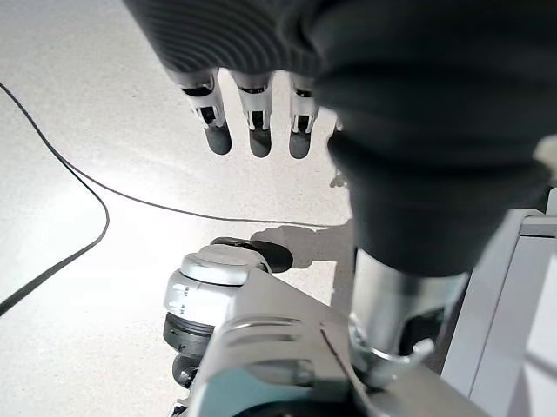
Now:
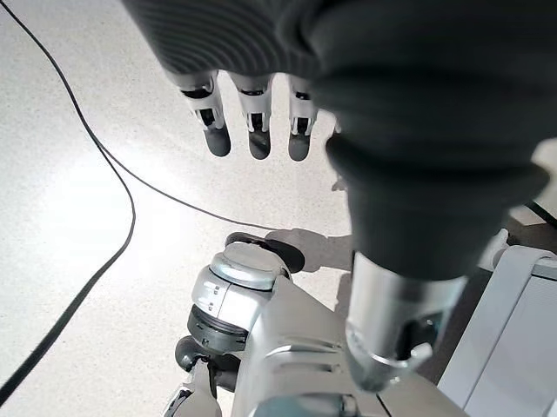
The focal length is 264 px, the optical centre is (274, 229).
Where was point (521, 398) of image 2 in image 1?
[529, 361]
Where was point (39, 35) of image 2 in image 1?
out of view
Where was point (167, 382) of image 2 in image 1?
[169, 403]
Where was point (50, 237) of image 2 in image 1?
[27, 270]
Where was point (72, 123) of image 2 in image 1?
[35, 151]
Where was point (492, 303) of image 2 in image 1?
[486, 270]
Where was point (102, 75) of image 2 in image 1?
[58, 98]
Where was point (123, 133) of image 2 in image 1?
[87, 153]
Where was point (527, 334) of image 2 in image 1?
[525, 295]
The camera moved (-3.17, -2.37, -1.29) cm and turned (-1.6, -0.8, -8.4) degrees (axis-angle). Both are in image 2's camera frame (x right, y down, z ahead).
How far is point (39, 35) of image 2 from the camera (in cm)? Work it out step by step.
Same point in image 1: out of view, so can't triangulate
Depth ≈ 55.8 cm
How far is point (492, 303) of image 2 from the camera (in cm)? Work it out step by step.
Same point in image 1: (486, 270)
Lens distortion: small
Without the rotation = (486, 270) rotated by (1.6, 0.8, 8.4) degrees = (483, 294)
Disparity in x = 483 − 492 = -9 px, too small to triangulate
Depth ≈ 61.9 cm
